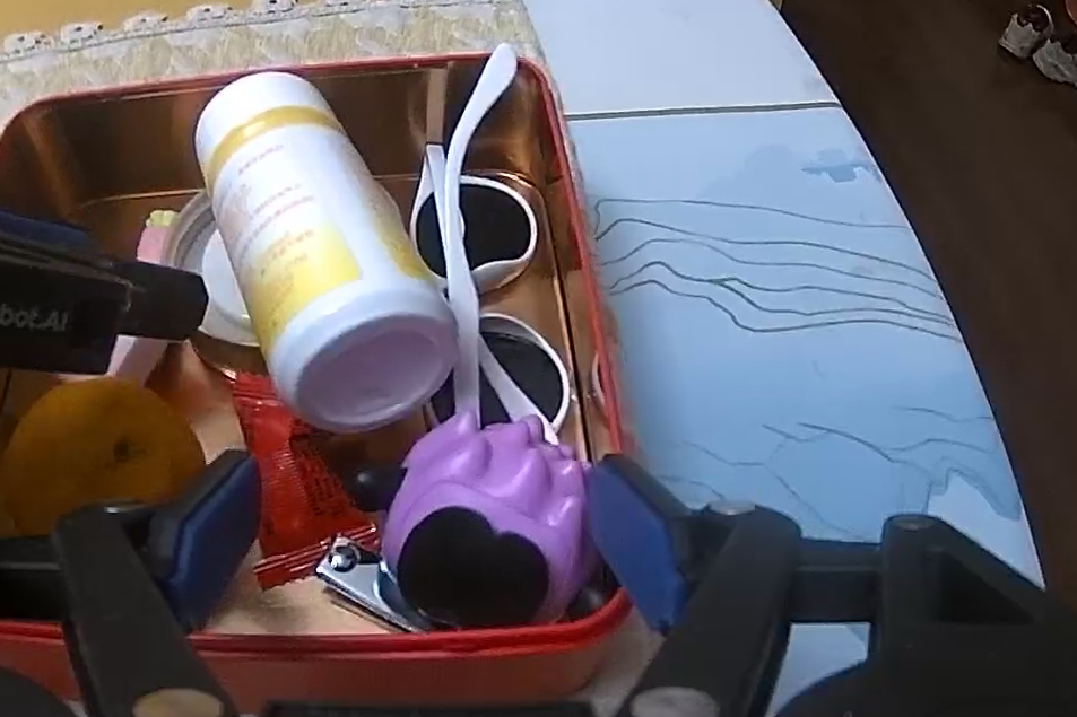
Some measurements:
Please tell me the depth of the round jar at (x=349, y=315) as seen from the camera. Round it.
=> 18 centimetres.
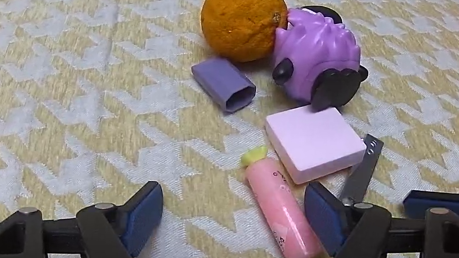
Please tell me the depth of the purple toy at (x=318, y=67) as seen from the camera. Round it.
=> 18 centimetres.
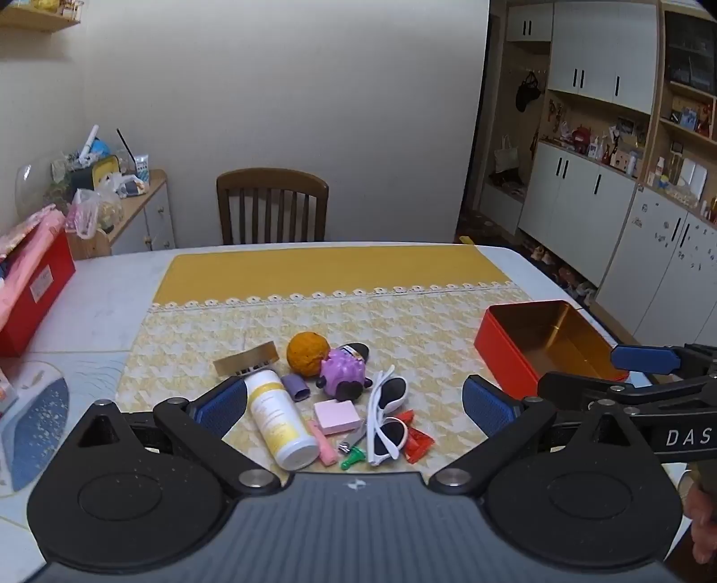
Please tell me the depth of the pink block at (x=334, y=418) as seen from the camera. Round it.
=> 34 centimetres.
